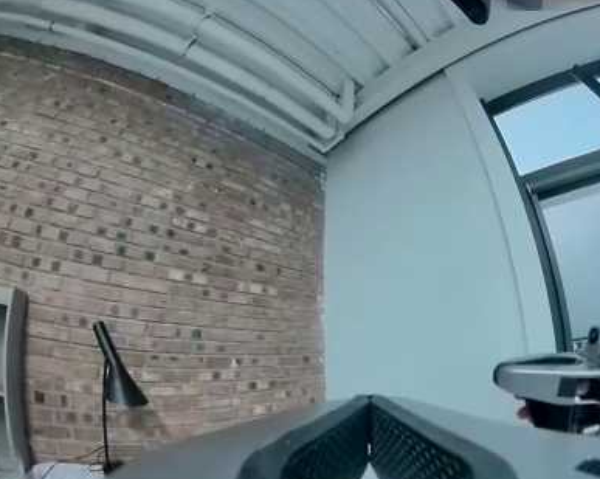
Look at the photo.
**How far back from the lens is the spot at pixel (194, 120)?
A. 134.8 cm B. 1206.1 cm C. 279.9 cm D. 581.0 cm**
A

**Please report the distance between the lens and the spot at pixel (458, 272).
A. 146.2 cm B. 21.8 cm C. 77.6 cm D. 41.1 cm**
C

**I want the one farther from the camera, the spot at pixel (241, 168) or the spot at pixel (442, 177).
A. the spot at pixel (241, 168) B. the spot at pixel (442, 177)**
A

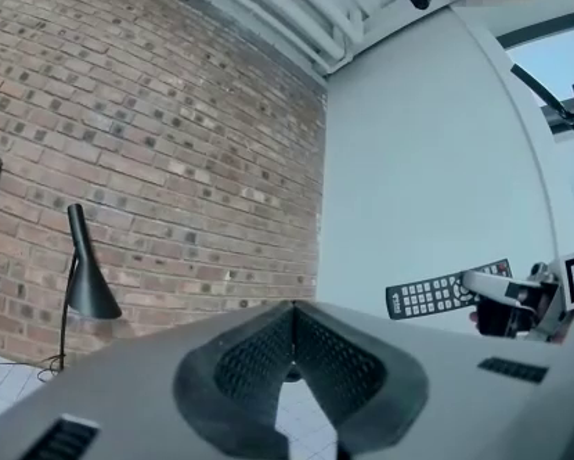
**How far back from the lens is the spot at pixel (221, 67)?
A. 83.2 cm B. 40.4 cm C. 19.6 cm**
A

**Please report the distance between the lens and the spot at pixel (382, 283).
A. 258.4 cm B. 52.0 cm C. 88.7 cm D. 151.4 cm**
C

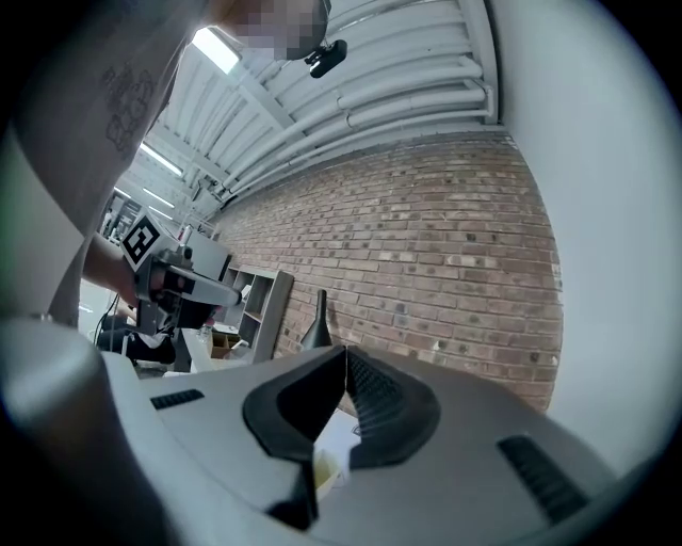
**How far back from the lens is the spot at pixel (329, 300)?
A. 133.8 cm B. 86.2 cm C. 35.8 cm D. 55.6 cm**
B

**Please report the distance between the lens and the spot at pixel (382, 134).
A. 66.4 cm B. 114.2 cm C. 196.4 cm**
B

